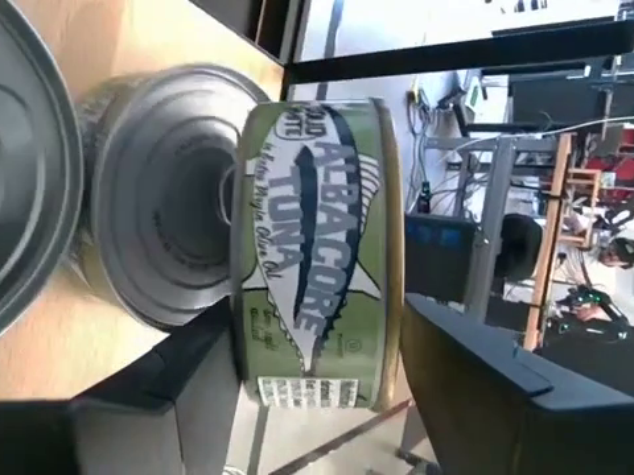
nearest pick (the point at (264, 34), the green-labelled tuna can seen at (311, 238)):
green-labelled tuna can seen at (311, 238)
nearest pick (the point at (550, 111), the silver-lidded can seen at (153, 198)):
silver-lidded can seen at (153, 198)
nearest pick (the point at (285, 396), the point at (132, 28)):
point at (285, 396)
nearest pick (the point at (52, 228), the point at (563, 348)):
point at (52, 228)
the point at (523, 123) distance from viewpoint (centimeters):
307
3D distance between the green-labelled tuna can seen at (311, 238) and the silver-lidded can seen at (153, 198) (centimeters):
4
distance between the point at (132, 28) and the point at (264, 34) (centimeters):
12
